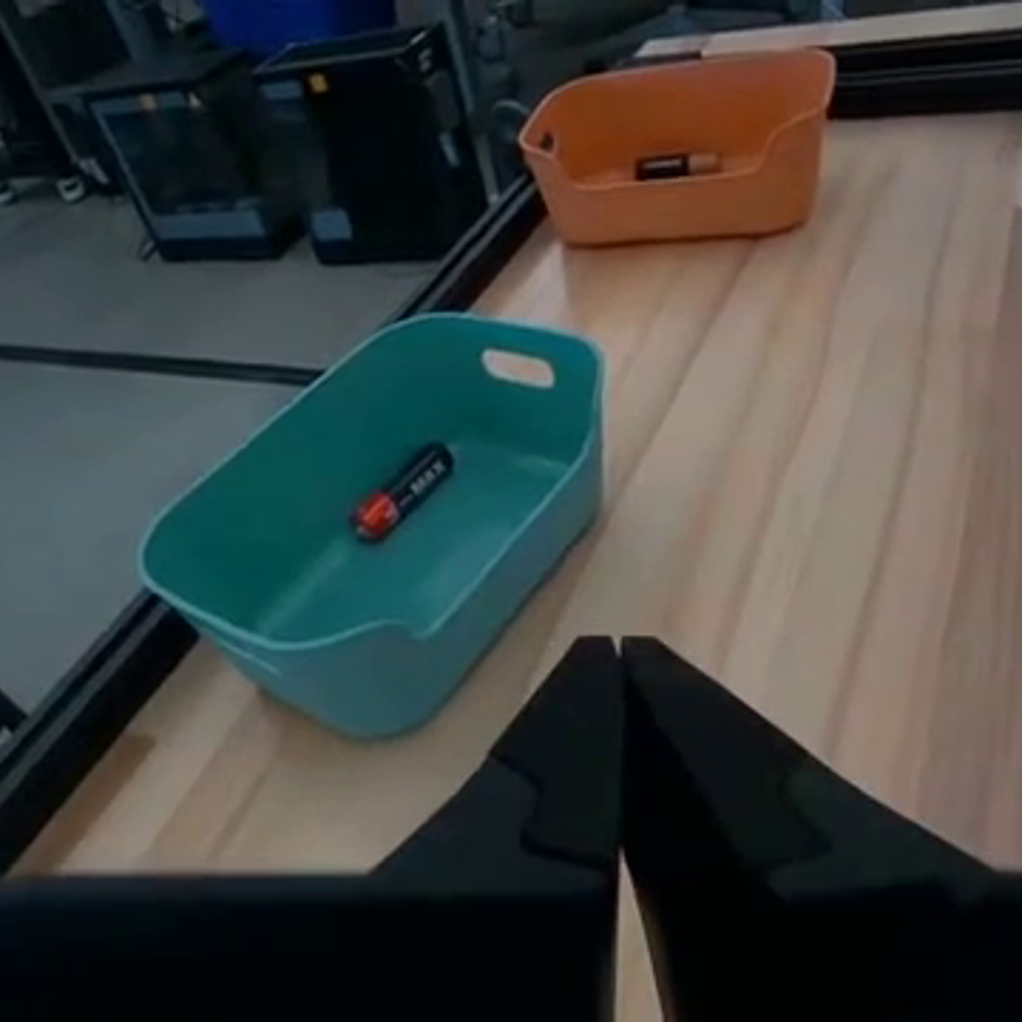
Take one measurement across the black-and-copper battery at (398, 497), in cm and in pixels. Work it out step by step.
Real span ≈ 5.0 cm
Endpoints: (358, 534), (448, 452)
Span in the image = √((448 - 358)² + (534 - 452)²) = 122 px
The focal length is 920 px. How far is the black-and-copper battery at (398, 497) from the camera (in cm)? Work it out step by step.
Depth = focal length · real span / span in the image = 920 · 5.0 / 122 = 37.7 cm
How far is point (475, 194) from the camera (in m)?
2.464
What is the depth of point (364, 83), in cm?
224.8
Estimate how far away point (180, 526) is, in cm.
29.8
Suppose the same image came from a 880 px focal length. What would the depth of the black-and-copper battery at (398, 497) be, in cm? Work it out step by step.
Depth = focal length · real span / span in the image = 880 · 5.0 / 122 = 36.1 cm
